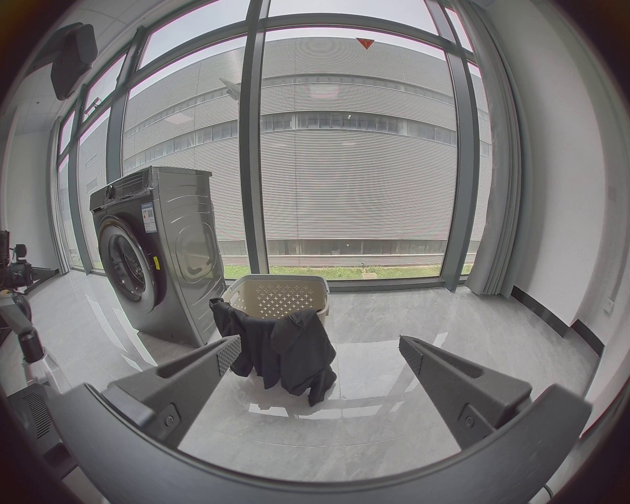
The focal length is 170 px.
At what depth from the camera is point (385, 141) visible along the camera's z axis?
93.4cm

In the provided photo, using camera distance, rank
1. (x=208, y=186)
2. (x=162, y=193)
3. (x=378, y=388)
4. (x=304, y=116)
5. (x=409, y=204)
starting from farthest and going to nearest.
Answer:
(x=409, y=204) → (x=304, y=116) → (x=208, y=186) → (x=378, y=388) → (x=162, y=193)

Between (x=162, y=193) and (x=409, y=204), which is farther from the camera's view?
(x=409, y=204)

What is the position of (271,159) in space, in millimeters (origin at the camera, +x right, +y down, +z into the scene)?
(-283, -590, 987)

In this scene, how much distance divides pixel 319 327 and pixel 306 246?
30.15 inches

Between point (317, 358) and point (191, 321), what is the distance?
0.580m

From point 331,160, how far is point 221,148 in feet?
2.426

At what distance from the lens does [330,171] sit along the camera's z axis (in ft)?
3.325

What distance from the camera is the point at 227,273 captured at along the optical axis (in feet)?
4.144

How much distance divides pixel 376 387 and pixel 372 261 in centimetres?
84.6

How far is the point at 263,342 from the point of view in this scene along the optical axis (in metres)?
0.485

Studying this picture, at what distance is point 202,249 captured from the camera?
74.2 cm

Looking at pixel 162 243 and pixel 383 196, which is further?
pixel 383 196

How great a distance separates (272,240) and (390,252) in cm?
86.4

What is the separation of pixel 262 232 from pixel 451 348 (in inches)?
51.61

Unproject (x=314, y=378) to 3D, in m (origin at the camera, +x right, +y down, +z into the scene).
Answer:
(-0.004, 0.420, 0.489)

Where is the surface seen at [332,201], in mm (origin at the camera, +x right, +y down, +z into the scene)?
(108, -330, 1082)

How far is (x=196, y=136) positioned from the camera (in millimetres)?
909

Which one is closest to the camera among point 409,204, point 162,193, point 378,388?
point 162,193

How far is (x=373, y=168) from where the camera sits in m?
1.001

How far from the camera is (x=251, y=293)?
0.729 m

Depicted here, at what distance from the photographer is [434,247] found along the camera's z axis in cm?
118.6

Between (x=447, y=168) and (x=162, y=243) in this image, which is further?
(x=447, y=168)
